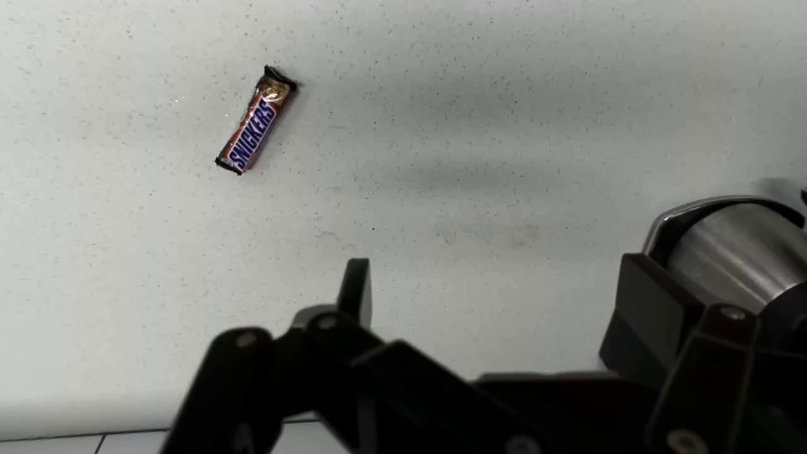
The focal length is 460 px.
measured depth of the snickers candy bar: 0.433 m
